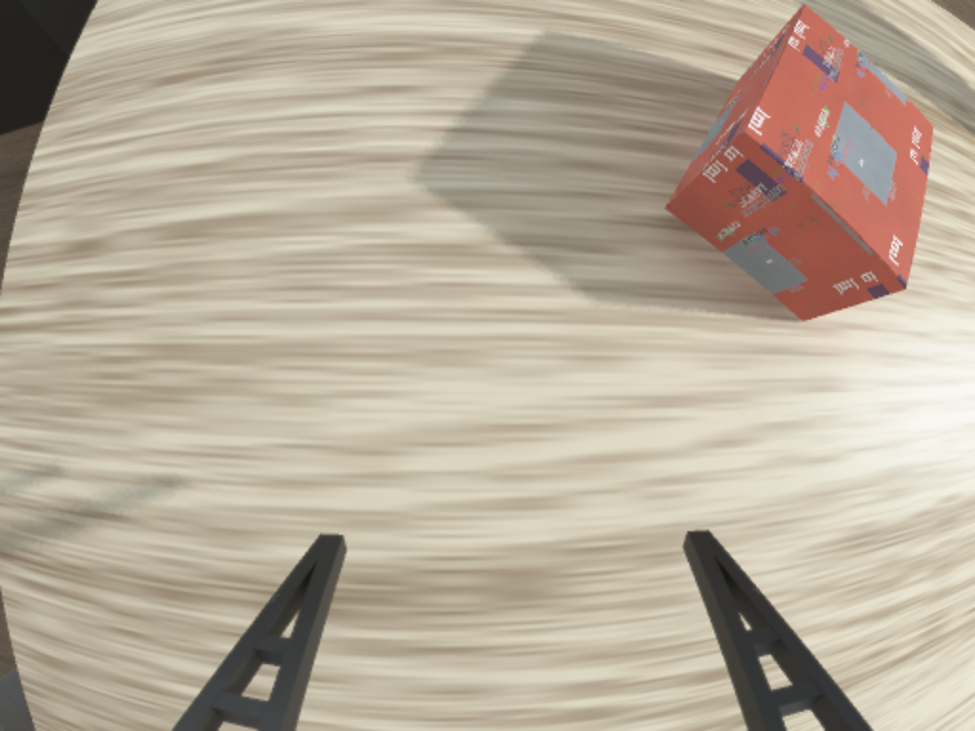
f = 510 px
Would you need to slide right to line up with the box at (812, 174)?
Yes

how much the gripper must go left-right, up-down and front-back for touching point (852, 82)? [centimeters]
right: 14.3 / up: 11.7 / forward: 11.2

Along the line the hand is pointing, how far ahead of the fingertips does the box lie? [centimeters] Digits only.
8.1

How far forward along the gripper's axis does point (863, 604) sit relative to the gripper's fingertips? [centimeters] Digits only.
5.3

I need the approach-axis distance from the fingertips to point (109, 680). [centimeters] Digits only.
0.7

